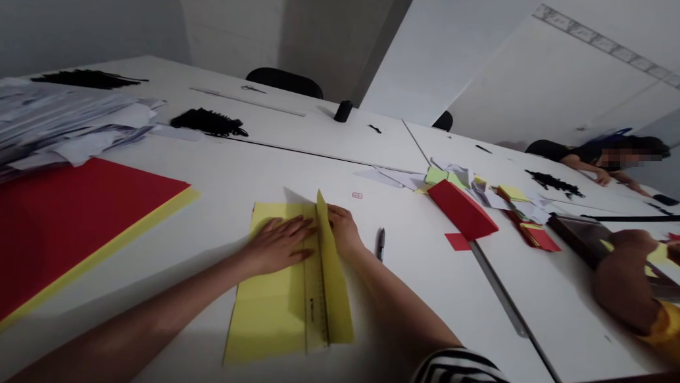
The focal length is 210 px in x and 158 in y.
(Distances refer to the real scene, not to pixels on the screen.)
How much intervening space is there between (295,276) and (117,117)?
49.5 centimetres

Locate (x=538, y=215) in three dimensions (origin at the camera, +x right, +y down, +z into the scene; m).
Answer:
(0.664, 0.106, 0.680)

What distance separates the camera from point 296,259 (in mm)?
364

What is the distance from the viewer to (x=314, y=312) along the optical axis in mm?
338

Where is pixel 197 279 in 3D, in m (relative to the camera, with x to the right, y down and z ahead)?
(-0.185, 0.150, 0.295)

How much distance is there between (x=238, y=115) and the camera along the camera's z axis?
640 mm

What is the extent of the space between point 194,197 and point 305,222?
21.8 centimetres

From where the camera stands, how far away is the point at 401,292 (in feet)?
1.055

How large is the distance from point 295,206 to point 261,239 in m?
0.121

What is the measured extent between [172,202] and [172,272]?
0.166m

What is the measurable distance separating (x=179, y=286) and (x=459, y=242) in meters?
0.557

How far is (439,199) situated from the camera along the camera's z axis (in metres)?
0.611

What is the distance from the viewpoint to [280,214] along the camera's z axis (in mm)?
439

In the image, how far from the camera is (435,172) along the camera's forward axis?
29.31 inches

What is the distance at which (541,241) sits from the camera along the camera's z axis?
24.38 inches

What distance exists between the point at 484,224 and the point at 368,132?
59.9 cm

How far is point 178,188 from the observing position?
42.1 cm

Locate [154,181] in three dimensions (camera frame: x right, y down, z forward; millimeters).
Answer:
(-359, -28, 416)
